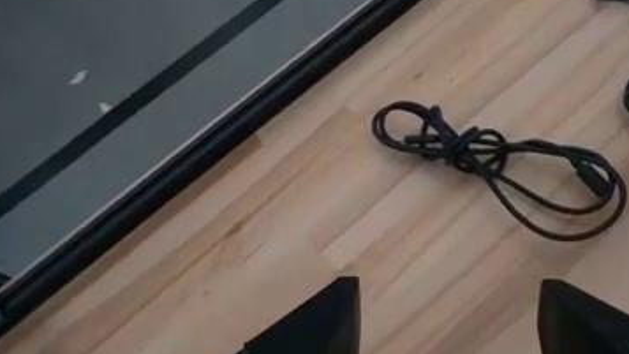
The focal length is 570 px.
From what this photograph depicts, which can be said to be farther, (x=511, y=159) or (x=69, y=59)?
(x=69, y=59)

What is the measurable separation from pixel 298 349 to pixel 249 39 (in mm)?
1741

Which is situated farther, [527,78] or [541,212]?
[527,78]

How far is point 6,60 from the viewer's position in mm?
1971

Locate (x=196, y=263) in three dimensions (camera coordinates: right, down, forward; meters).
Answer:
(-0.093, 0.070, 0.478)

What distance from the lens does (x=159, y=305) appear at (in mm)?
469

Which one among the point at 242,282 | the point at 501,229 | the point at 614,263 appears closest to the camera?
the point at 614,263

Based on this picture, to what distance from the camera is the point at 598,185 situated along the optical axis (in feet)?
1.30

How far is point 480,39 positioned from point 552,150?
0.457 ft

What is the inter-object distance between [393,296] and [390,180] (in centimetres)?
9.8

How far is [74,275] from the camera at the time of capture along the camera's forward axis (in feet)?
1.65

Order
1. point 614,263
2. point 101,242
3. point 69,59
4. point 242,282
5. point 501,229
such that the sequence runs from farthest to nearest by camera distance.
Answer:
point 69,59
point 101,242
point 242,282
point 501,229
point 614,263

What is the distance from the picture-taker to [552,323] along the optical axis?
91 mm

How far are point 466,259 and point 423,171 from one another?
83 millimetres

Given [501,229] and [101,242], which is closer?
[501,229]

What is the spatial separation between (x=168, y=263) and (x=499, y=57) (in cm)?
33.1

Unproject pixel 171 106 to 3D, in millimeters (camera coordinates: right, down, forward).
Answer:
(-393, -196, 1707)

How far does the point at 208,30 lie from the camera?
1809mm

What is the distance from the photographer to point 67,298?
0.50 m

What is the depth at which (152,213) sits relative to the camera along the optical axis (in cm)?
51.2

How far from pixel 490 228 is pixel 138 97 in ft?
4.92

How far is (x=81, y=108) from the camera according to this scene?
1.79 m

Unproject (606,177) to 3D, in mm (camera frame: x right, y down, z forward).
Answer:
(221, -1, 404)
